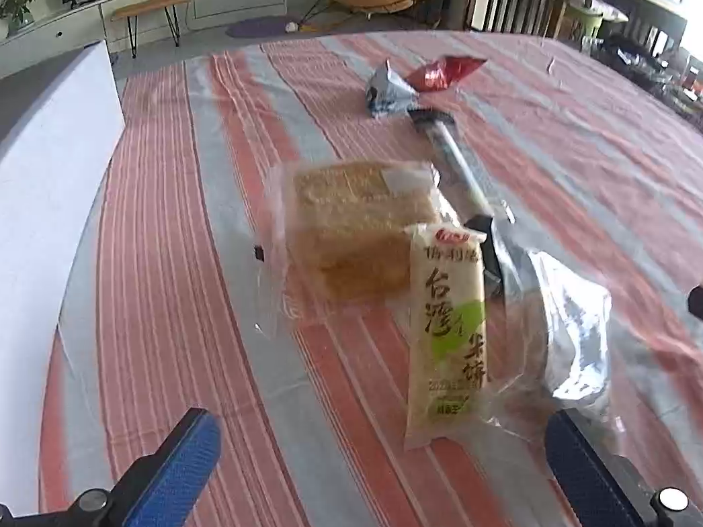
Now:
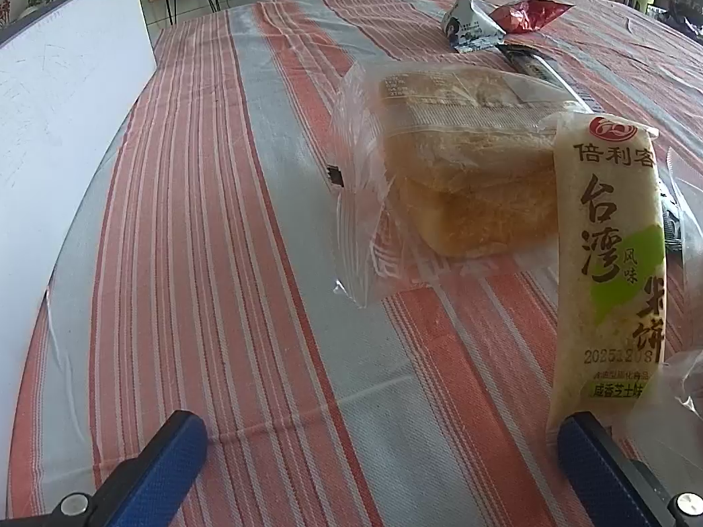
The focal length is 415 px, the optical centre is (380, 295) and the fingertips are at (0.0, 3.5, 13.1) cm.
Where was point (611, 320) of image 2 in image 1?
[446, 361]
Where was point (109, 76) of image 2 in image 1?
[89, 144]
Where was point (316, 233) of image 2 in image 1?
[248, 286]
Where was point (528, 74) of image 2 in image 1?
[413, 154]
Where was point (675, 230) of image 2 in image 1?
[503, 284]
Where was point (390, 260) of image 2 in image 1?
[296, 306]
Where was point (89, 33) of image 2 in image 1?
[74, 114]
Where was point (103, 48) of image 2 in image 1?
[85, 123]
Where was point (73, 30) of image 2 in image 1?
[63, 114]
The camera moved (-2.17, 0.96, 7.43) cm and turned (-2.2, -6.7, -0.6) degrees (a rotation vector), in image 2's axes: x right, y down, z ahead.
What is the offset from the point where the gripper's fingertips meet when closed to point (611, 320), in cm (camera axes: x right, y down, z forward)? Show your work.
In image 1: (446, 361)
Lens distortion: too large to triangulate
Depth ≈ 9.9 cm
Right of the camera ≈ 6.2 cm
Down from the camera ≈ 0.7 cm
Offset = (right, down, depth) − fingertips = (6.2, 0.7, 9.9) − (0.0, 3.5, 13.1) = (6.2, -2.8, -3.2) cm
Between the fingers? no
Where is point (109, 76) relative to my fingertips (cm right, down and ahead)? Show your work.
In image 1: (89, 144)
Lens distortion: too large to triangulate
Depth ≈ 19.7 cm
Right of the camera ≈ -17.5 cm
Down from the camera ≈ -14.1 cm
Offset = (right, down, depth) − fingertips = (-17.5, -14.1, 19.7) − (0.0, 3.5, 13.1) = (-17.5, -17.6, 6.6) cm
Between the fingers? no
